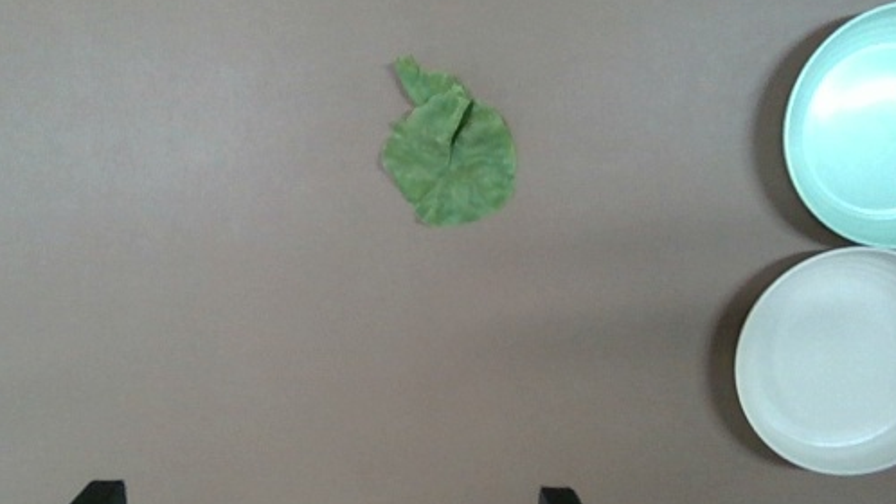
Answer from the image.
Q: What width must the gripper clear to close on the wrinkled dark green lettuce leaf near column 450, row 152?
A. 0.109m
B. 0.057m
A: A
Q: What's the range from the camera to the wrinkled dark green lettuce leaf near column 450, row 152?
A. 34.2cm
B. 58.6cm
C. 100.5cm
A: B
